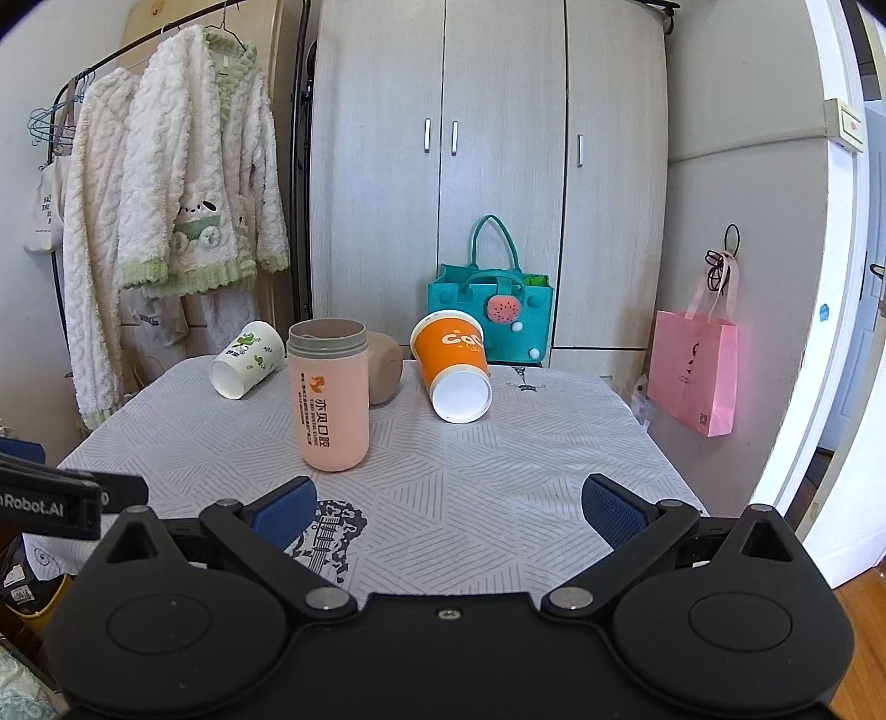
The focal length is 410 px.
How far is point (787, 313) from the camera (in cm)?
61.3
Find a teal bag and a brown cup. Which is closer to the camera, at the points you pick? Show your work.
Teal bag: pixel (490, 310), depth ≈ 93.6 cm
Brown cup: pixel (385, 366), depth ≈ 41.4 cm
Depths: 41.4 < 93.6
Closer: brown cup
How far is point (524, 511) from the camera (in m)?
0.289
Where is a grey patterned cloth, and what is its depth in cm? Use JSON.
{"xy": [499, 471], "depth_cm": 33.6}
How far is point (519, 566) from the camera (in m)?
0.240
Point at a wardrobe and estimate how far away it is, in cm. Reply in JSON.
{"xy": [499, 166], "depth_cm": 99.9}
